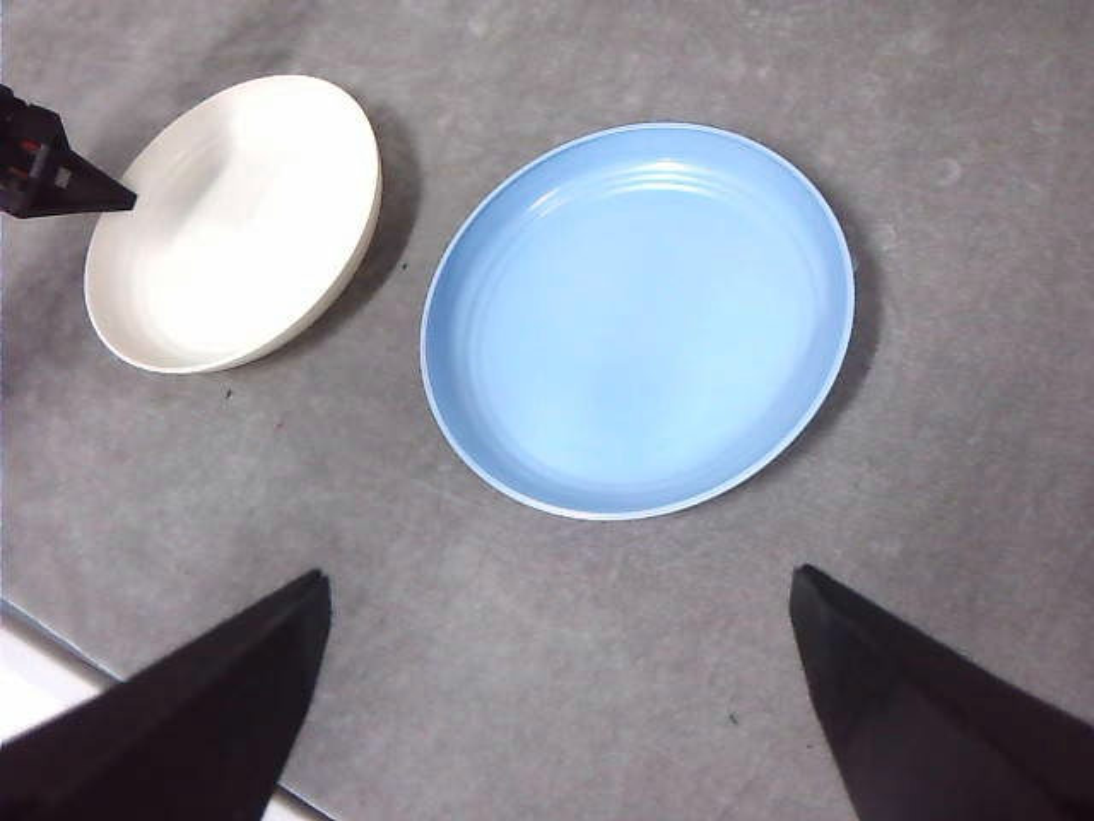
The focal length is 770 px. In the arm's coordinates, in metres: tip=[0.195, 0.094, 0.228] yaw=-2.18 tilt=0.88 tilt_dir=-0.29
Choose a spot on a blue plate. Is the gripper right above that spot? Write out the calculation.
Blue plate: pixel (636, 324)
Spot straight below the gripper: (744, 707)
Gap right in the picture ≈ -0.033 m
Gap up in the picture ≈ 0.170 m
Picture right, in the arm's axes = (cos(yaw), sin(yaw)) = (cos(-2.18), sin(-2.18)) = (-0.572, -0.820)
Picture up, in the arm's axes = (-sin(yaw), cos(yaw)) = (0.820, -0.572)
Move = gap right × picture right + gap up × picture up = -0.033 × (-0.572, -0.820) + 0.170 × (0.820, -0.572) = (0.158, -0.070) m
Goal = tip + move = (0.195, 0.094) + (0.158, -0.070) = (0.353, 0.024) m
Distance to move = √(0.158² + (-0.070)²) = 0.173 m
Lined up (within 0.02 m)? 0.173 ≥ 0.02, so no
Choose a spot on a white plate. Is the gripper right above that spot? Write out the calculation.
White plate: pixel (248, 230)
Spot straight below the gripper: (744, 707)
Gap right in the picture ≈ -0.266 m
Gap up in the picture ≈ 0.271 m
Picture right, in the arm's axes = (cos(yaw), sin(yaw)) = (cos(-2.18), sin(-2.18)) = (-0.572, -0.820)
Picture up, in the arm's axes = (-sin(yaw), cos(yaw)) = (0.820, -0.572)
Move = gap right × picture right + gap up × picture up = -0.266 × (-0.572, -0.820) + 0.271 × (0.820, -0.572) = (0.374, 0.063) m
Goal = tip + move = (0.195, 0.094) + (0.374, 0.063) = (0.569, 0.157) m
Distance to move = √(0.374² + 0.063²) = 0.379 m
Lined up (within 0.02 m)? 0.379 ≥ 0.02, so no
